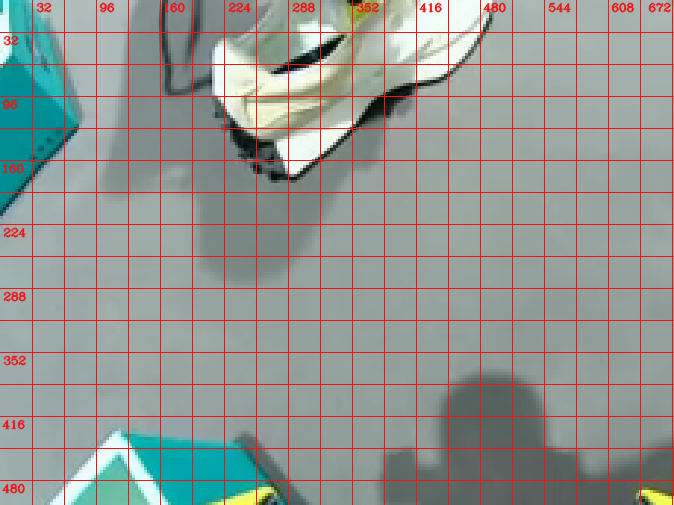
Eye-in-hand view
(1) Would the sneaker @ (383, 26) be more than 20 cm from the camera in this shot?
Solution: Yes
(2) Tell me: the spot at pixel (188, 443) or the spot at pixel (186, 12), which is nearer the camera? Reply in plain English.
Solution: In the depth comparison of the spot at pixel (188, 443) and the spot at pixel (186, 12), the closer one is the spot at pixel (188, 443).
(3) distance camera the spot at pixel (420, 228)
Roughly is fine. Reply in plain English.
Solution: Relative to the camera, the spot at pixel (420, 228) sits at a depth of 36 cm.
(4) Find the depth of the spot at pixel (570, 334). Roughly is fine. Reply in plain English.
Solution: The camera sees the spot at pixel (570, 334) at a depth of 30 cm.
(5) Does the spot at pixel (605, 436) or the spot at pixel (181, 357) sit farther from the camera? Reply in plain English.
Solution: Given the spot at pixel (605, 436) and the spot at pixel (181, 357), the farther one from the lens is the spot at pixel (181, 357).
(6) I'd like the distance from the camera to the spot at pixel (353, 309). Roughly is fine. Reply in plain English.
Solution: Relative to the camera, the spot at pixel (353, 309) sits at a depth of 35 cm.
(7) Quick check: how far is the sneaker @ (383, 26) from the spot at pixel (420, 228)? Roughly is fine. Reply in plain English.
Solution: A string stretched from the sneaker @ (383, 26) to the spot at pixel (420, 228) would measure 16 cm.
